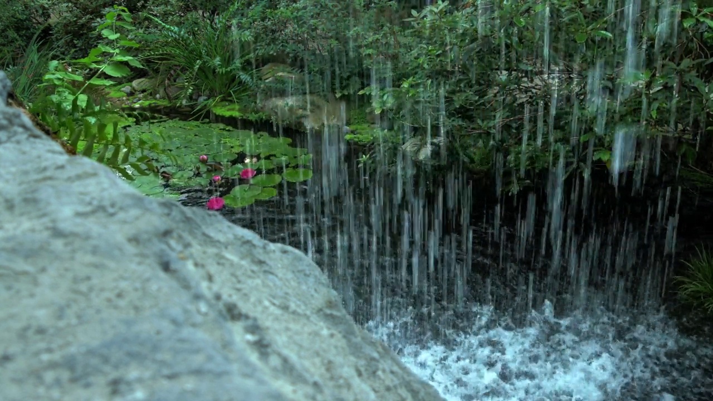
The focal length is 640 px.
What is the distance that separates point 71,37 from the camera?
10594 millimetres

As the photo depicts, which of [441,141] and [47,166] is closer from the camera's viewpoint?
[47,166]

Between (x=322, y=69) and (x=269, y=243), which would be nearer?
(x=269, y=243)

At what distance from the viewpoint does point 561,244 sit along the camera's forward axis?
520 centimetres

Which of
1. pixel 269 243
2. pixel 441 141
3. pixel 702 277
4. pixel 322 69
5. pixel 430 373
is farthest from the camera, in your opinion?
pixel 322 69

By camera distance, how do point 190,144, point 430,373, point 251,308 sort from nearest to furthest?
point 251,308 → point 430,373 → point 190,144

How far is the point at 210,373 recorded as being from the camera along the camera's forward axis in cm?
90

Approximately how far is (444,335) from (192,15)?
7709mm

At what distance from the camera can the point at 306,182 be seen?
6.60 m

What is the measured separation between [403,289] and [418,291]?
0.11 m

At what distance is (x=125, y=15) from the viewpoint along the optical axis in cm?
505

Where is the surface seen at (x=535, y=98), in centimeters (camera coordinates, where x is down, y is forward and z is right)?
(-78, 493, 138)

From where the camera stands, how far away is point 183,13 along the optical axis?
10.5m

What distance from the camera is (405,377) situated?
4.75 ft

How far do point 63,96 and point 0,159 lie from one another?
146 inches

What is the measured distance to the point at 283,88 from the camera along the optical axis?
890cm

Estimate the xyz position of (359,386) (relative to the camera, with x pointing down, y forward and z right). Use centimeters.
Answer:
(36, 124, 1)

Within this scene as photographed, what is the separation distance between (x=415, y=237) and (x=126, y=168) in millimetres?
3109

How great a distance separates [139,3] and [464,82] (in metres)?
7.81

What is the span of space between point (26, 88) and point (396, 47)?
13.7 feet

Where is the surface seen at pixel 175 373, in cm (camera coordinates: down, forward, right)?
(24, 88, -25)

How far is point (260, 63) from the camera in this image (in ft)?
31.7
